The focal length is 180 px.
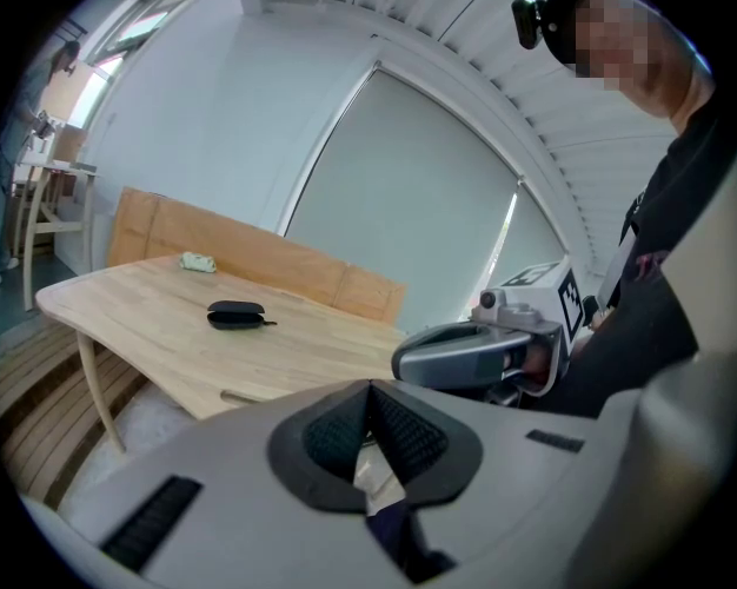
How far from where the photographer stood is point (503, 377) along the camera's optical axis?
0.352 feet

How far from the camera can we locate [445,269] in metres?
1.361

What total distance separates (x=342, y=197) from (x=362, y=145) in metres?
0.401

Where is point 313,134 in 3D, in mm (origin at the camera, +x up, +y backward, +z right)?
(870, -748, -293)

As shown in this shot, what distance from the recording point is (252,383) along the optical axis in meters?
0.295

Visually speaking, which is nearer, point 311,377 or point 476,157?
point 311,377

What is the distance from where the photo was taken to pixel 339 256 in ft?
3.713

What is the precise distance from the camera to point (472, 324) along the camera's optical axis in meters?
0.167

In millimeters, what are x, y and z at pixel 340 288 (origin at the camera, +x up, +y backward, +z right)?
(37, -984, -155)

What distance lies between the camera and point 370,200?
1092 millimetres

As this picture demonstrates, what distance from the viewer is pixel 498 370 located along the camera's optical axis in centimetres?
10.6

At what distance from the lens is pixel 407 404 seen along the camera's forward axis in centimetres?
7.5

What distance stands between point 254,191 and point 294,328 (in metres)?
0.750

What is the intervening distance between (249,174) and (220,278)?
22.03 inches

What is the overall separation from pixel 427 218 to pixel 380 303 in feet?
2.391

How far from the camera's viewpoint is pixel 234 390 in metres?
0.256

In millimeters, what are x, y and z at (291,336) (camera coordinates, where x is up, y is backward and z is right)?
(-133, -528, -245)

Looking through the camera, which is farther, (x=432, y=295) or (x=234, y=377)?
(x=432, y=295)

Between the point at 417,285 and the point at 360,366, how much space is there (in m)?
0.935

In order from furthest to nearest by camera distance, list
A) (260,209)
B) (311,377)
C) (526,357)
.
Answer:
(260,209) > (311,377) > (526,357)

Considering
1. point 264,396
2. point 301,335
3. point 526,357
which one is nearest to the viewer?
point 526,357

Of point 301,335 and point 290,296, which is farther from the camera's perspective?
point 290,296

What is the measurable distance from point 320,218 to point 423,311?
102.6 cm
